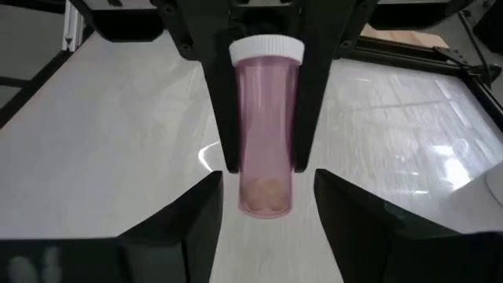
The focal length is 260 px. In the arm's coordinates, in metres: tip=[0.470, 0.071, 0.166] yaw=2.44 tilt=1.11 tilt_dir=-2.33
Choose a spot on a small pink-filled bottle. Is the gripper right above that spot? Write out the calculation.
Small pink-filled bottle: pixel (268, 54)
Where the gripper would land: (274, 184)
Gap right in the image ≈ -0.011 m
Gap up in the image ≈ 0.013 m
Image right, in the arm's axes = (cos(yaw), sin(yaw)) = (cos(2.44), sin(2.44)) = (-0.764, 0.645)
Image up, in the arm's axes = (-sin(yaw), cos(yaw)) = (-0.645, -0.764)
Move = gap right · image right + gap up · image up = -0.011 · (-0.764, 0.645) + 0.013 · (-0.645, -0.764) = (0.000, -0.017) m
New position = tip + move = (0.470, 0.071) + (0.000, -0.017) = (0.470, 0.054) m
Length of the move = √(0.000² + (-0.017)²) = 0.017 m
Lined up (within 0.02 m)? 0.017 < 0.02, so yes
